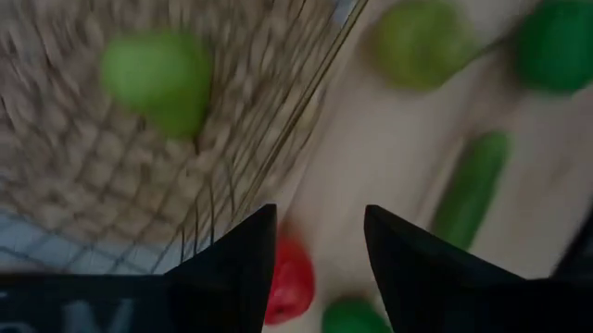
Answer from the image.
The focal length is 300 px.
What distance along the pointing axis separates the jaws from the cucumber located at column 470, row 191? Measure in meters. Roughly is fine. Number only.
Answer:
0.18
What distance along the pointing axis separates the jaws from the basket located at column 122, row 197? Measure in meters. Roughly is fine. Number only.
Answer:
0.16
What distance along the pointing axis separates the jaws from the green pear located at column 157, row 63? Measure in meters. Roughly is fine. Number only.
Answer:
0.13
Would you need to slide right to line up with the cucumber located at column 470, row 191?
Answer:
Yes.
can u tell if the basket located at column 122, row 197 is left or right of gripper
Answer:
left
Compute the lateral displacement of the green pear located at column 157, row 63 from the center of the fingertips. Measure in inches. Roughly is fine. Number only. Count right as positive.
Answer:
-4
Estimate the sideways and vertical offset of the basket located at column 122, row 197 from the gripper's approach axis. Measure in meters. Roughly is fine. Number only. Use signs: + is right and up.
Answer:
-0.18, -0.07
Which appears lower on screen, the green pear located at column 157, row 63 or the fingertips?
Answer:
The fingertips.
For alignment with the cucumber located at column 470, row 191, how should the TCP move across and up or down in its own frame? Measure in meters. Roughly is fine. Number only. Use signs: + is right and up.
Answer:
0.16, -0.07
